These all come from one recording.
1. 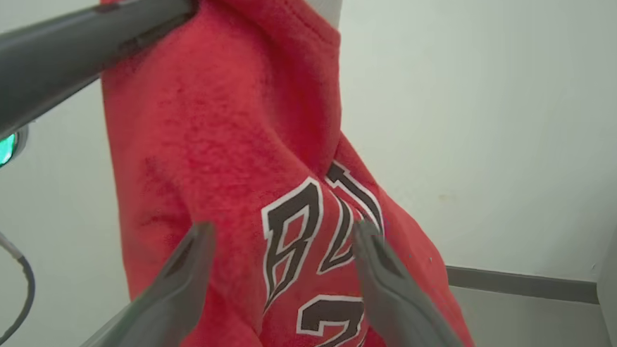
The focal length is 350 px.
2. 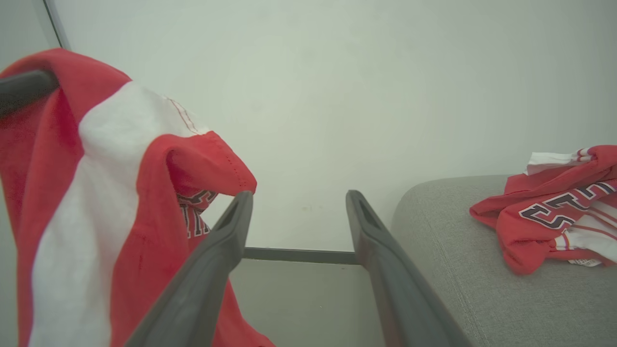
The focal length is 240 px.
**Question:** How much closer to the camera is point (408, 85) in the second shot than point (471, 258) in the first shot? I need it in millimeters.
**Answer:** 161

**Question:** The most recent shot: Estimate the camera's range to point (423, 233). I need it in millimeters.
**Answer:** 403

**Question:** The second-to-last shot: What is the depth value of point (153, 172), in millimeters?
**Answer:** 116

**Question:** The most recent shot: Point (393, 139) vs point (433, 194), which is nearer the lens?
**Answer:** point (433, 194)

